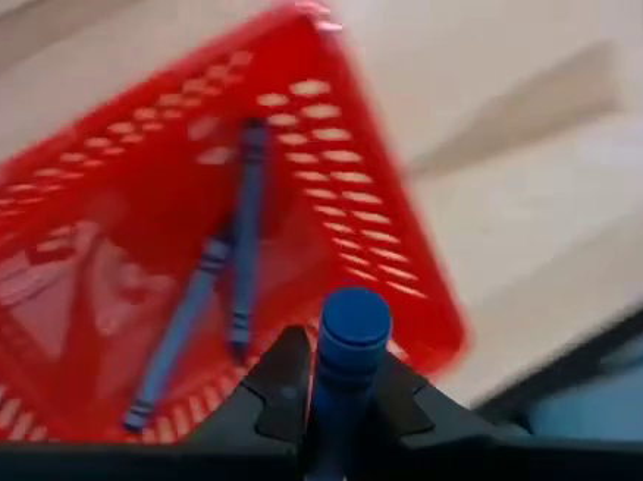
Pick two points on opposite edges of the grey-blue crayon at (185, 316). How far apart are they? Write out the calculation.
Real size: about 8.4 cm
Endpoints: (130, 430), (225, 236)
Apparent size = sqrt((225 - 130)^2 + (430 - 236)^2) = 216 px
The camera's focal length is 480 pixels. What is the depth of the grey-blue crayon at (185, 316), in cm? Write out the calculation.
Depth = focal length * real size / apparent size = 480 * 8.4 / 216 = 18.7 cm
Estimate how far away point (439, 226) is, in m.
0.206
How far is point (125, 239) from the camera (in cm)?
17.1
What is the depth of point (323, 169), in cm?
15.8
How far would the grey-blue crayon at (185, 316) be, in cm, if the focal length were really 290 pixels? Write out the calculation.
Depth = focal length * real size / apparent size = 290 * 8.4 / 216 = 11.3 cm
